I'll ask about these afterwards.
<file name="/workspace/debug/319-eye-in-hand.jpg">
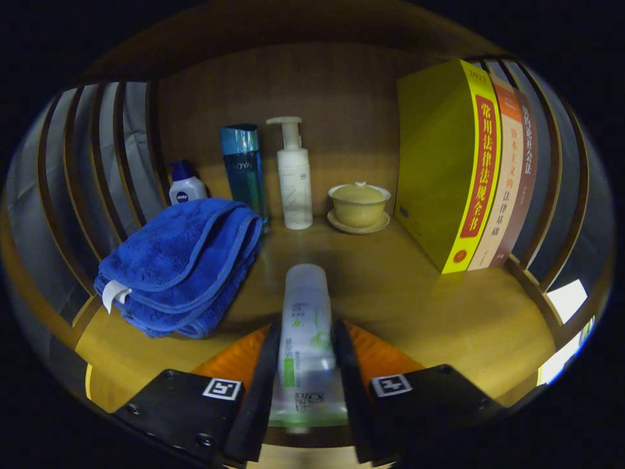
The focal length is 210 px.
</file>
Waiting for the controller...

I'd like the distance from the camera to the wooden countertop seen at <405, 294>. 18.8 centimeters.
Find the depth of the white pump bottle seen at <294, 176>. 27.5 centimeters.
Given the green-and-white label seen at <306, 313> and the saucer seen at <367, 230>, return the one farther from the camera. The saucer.
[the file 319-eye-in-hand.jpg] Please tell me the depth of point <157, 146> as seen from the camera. 26.6 centimeters.
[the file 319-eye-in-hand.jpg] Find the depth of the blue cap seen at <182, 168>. 27.4 centimeters.
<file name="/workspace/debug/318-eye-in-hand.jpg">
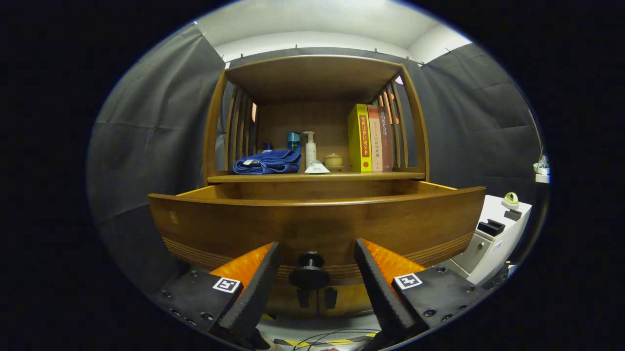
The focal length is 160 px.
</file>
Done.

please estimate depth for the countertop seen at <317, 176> 33.8 centimeters.
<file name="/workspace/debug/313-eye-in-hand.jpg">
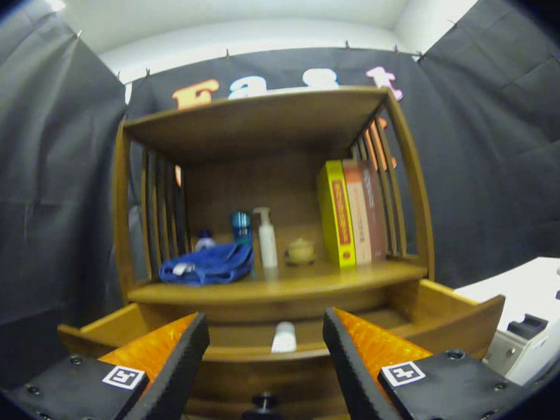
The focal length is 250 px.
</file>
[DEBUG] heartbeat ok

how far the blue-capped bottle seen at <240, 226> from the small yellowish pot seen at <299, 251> 18.3 centimeters.
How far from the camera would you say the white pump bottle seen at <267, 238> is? 69.8 centimeters.
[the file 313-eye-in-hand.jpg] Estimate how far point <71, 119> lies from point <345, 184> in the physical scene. 115.9 centimeters.
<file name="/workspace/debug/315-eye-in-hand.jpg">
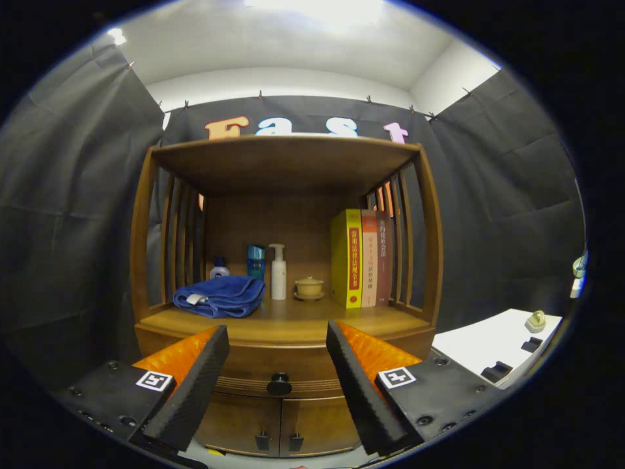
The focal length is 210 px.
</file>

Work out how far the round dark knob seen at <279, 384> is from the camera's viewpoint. 25.5 centimeters.
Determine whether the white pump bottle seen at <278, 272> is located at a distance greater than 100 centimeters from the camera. Nope.
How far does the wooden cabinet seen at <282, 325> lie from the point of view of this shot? 36.9 centimeters.
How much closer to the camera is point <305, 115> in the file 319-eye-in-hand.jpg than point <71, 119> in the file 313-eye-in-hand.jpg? 46.3 centimeters.
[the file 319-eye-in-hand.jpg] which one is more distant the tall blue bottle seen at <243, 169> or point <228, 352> The tall blue bottle seen at <243, 169>.
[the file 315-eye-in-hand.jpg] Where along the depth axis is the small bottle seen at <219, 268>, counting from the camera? 59.7 centimeters.
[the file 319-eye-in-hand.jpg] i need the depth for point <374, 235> 28.4 centimeters.
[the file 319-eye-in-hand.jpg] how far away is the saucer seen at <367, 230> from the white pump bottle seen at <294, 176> 12.8 centimeters.
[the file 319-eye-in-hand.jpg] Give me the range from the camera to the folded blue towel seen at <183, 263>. 14.8 centimeters.
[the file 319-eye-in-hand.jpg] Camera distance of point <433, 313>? 16.1 centimeters.
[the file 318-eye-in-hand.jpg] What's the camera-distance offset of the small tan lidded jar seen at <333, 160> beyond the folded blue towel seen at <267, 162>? 18.0 centimeters.
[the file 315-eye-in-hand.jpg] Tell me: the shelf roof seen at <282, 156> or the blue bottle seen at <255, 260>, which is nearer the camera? The shelf roof.
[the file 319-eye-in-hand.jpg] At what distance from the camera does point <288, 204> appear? 29.8 centimeters.
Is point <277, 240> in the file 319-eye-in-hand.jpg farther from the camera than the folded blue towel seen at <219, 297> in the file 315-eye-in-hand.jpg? Nope.
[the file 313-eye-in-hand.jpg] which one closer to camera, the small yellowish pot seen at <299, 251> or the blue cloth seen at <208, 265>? The blue cloth.
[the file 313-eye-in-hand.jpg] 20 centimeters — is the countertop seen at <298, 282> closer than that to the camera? Nope.
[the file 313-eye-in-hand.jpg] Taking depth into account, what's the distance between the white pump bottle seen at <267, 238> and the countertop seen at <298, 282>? 27.8 centimeters.
